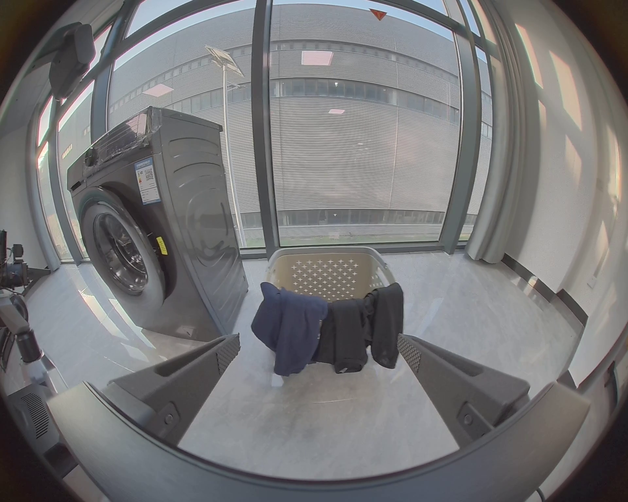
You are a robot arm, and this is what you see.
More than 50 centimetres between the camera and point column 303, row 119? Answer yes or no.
Yes.
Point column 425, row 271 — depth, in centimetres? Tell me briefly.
The camera is separated from point column 425, row 271 by 106.0 centimetres.
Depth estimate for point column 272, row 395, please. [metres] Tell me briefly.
The distance between the lens and point column 272, row 395 is 0.454 metres.
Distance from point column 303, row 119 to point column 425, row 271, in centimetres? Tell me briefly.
Between point column 425, row 271 and point column 303, row 119, the distance is 127.7 centimetres.
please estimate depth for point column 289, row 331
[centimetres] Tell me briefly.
Point column 289, row 331 sits 40.5 centimetres from the camera.
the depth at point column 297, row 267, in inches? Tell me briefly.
In camera coordinates, point column 297, row 267 has a depth of 25.5 inches.
